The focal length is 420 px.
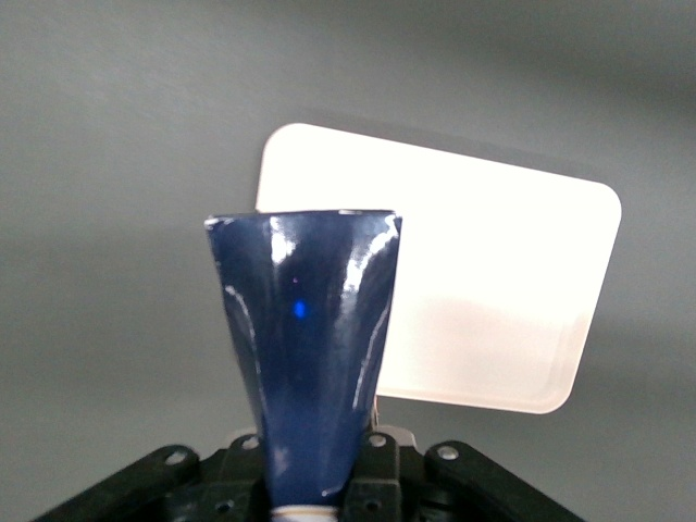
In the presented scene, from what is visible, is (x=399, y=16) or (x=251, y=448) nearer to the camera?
(x=251, y=448)

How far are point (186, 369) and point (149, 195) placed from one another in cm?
16.3

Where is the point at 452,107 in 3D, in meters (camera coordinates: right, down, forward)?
(0.091, -0.142, 0.375)

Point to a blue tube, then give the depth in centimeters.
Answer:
(308, 359), 9.7 centimeters

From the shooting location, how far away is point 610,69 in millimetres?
378

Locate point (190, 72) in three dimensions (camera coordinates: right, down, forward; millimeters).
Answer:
(-135, -164, 354)

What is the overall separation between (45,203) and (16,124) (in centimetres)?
6.7

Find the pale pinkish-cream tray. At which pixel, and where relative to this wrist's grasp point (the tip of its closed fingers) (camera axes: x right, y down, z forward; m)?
(489, 294), offset (0.148, -0.026, 0.248)

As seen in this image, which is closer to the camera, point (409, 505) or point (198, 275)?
point (409, 505)

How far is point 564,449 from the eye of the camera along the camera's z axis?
0.443 m

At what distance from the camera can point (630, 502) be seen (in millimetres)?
457

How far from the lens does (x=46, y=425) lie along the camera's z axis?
0.396 metres

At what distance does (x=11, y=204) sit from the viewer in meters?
0.359

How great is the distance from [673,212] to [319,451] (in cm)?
45.5

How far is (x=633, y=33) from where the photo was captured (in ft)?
1.229

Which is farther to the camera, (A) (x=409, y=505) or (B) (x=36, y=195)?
(B) (x=36, y=195)

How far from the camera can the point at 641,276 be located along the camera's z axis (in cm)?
41.8

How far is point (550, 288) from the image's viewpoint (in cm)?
41.5

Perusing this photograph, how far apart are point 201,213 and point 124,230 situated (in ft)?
0.227
